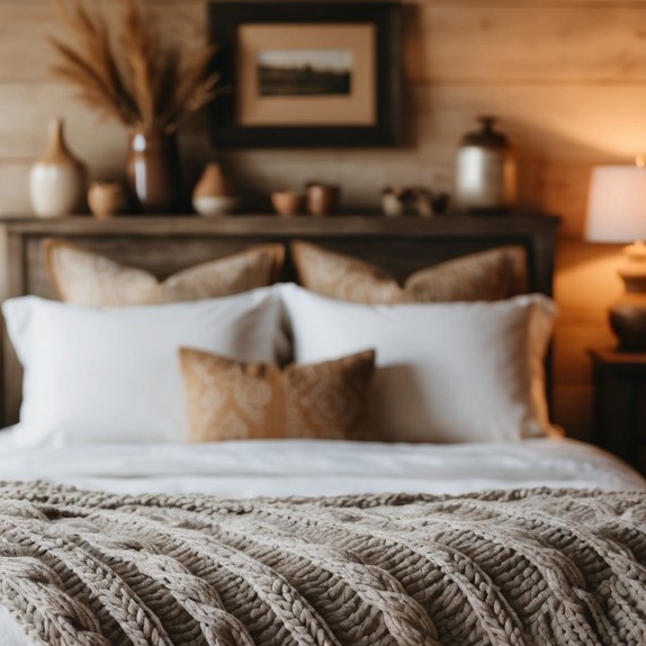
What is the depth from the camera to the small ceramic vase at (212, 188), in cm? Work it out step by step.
Opposite edges: (214, 160), (214, 216)
True span across the line of sight ≈ 15.8 cm
Apparent span = 216 - 160 = 56 px
Focal length ≈ 1370 px
Depth = focal length × true span / apparent span = 1370 × 15.8 / 56 = 386.5 cm
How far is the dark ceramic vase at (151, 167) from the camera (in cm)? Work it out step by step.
Opposite edges: (151, 131), (156, 214)
True span across the line of sight ≈ 23.6 cm
Apparent span = √((156 - 151)² + (214 - 131)²) = 83 px
Depth = focal length × true span / apparent span = 1370 × 23.6 / 83 = 389.5 cm
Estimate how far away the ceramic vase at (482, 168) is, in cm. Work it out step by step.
Opposite edges: (486, 115), (486, 210)
True span across the line of sight ≈ 26.6 cm
Apparent span = 210 - 115 = 95 px
Depth = focal length × true span / apparent span = 1370 × 26.6 / 95 = 383.6 cm
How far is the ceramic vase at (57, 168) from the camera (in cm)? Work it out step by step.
Opposite edges: (57, 118), (57, 218)
True span across the line of sight ≈ 28.1 cm
Apparent span = 218 - 118 = 100 px
Depth = focal length × true span / apparent span = 1370 × 28.1 / 100 = 385.0 cm
